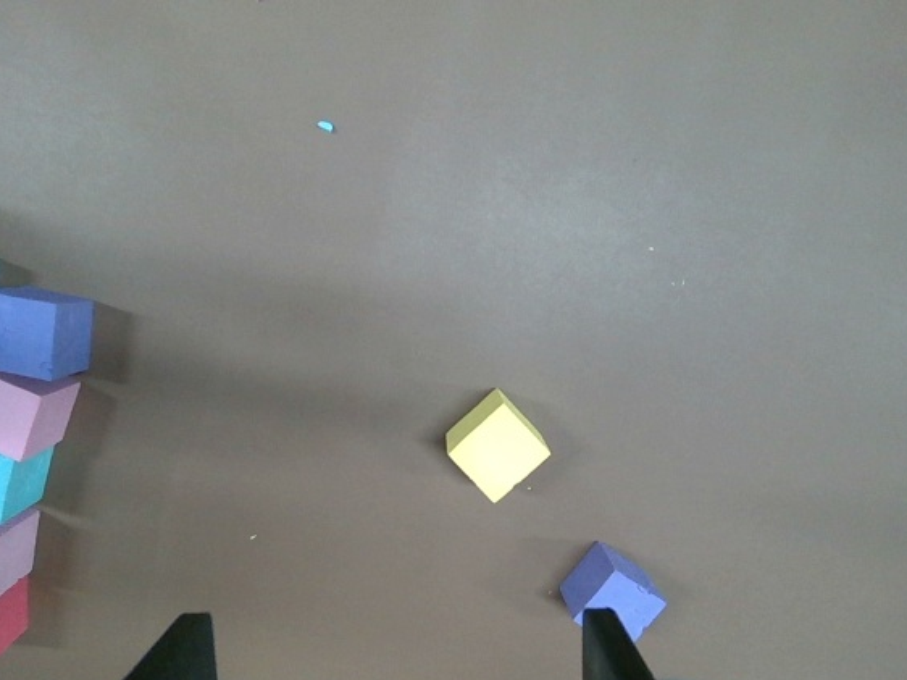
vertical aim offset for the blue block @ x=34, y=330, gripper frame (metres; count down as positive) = -0.069
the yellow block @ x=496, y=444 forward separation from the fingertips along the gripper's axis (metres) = 0.338
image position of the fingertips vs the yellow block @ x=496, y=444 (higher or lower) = lower
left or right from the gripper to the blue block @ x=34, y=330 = left
